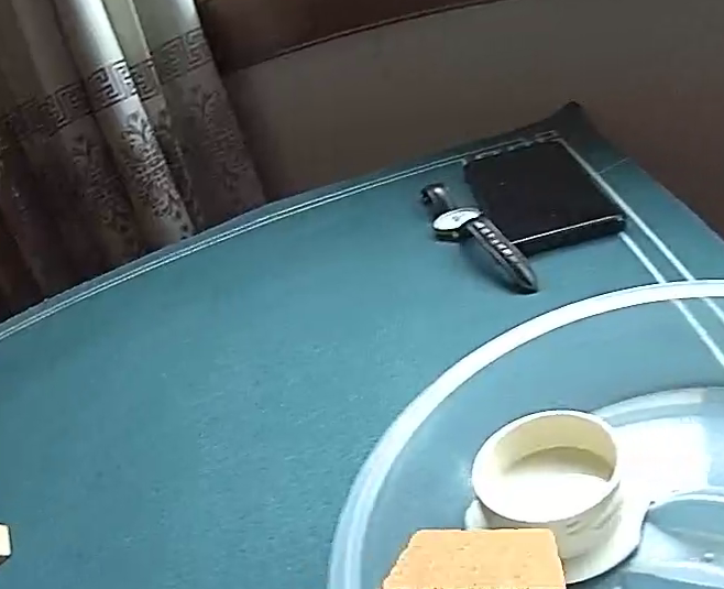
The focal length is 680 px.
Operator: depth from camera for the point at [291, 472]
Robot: approximately 11.4 inches
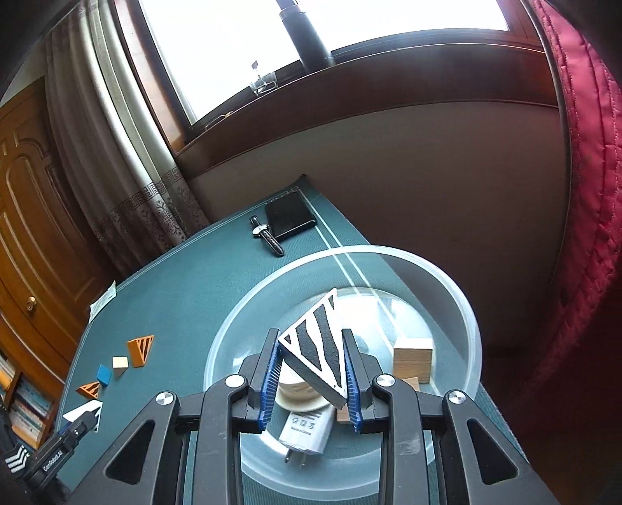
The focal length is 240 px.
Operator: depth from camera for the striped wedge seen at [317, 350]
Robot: approximately 3.9 inches
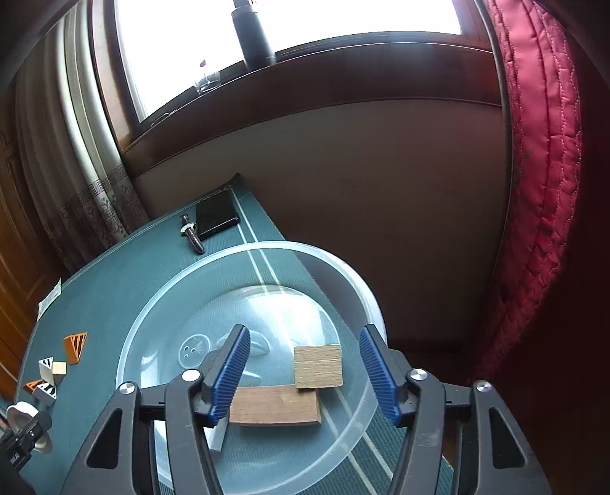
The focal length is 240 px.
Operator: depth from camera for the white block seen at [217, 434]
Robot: approximately 4.7 inches
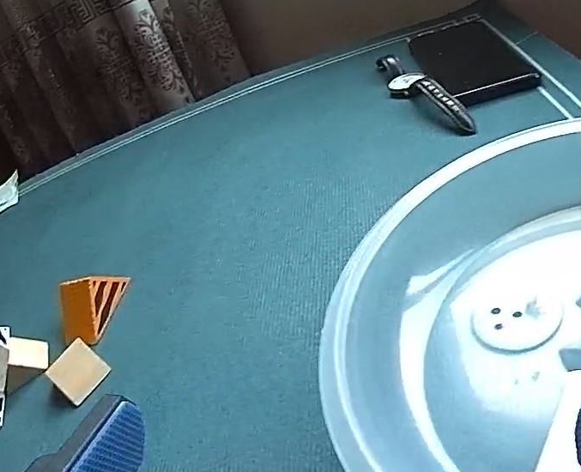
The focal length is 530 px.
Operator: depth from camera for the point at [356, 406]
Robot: approximately 6.4 inches
